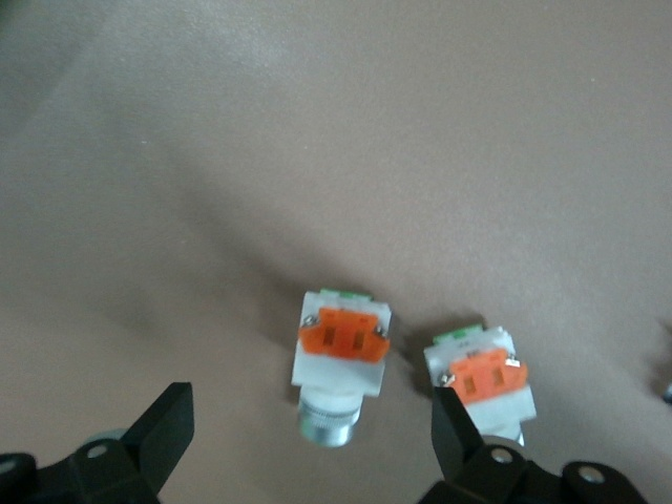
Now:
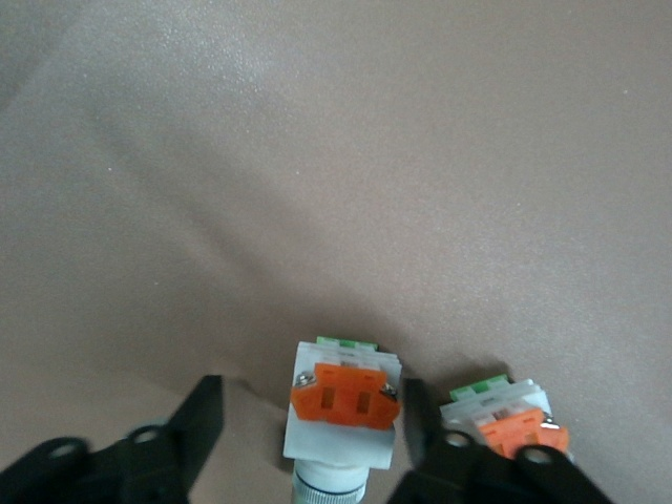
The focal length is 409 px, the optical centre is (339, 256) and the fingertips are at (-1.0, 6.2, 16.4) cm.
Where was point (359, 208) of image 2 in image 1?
[358, 179]
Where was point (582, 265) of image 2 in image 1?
[549, 231]
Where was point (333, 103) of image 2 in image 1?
[337, 87]
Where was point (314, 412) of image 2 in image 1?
[318, 347]
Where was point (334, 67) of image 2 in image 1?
[338, 55]
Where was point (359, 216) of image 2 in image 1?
[358, 186]
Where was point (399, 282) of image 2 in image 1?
[391, 244]
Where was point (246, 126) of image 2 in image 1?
[261, 106]
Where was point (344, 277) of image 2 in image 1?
[344, 238]
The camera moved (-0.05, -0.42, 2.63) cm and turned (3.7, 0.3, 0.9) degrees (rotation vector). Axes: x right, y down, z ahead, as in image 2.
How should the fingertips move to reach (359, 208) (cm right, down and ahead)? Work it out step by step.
In image 1: (358, 179)
Lens distortion: small
Without the rotation = (358, 179) rotated by (-3.7, -0.3, -0.9) degrees = (355, 206)
Disparity in x = 355 - 359 = -4 px, too small to triangulate
Depth by eye ≈ 15.3 cm
Right of the camera = (x - centre x) · depth / focal length = (359 - 339) · 15.3 / 409 = 0.7 cm
Down from the camera = (y - centre y) · depth / focal length = (208 - 256) · 15.3 / 409 = -1.8 cm
From the fingertips = (right, down, depth) - fingertips = (0.7, -1.8, 15.3) - (-1.0, 6.2, 16.4) = (1.7, -8.0, -1.1) cm
Is that point where the fingertips would close? no
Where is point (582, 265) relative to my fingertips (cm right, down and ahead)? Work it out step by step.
In image 1: (549, 231)
Lens distortion: small
Without the rotation = (549, 231) rotated by (-3.7, -0.3, -0.9) degrees = (546, 254)
Disparity in x = 546 - 582 = -36 px
Pixels from centre = 546 - 339 = 207 px
Depth = (focal length · move right - pixels from centre · move ahead) / disparity = (409 · (-0.05) - 207 · 2.63) / (-36) = (-20.45 - 544.41) / (-36) = -564.86 / (-36) = 15.7 cm
Right of the camera = (x - centre x) · depth / focal length = (582 - 339) · 15.7 / 409 = 9.3 cm
Down from the camera = (y - centre y) · depth / focal length = (265 - 256) · 15.7 / 409 = 0.3 cm
From the fingertips = (right, down, depth) - fingertips = (9.3, 0.3, 15.7) - (-1.0, 6.2, 16.4) = (10.3, -5.9, -0.7) cm
Is that point where the fingertips would close? no
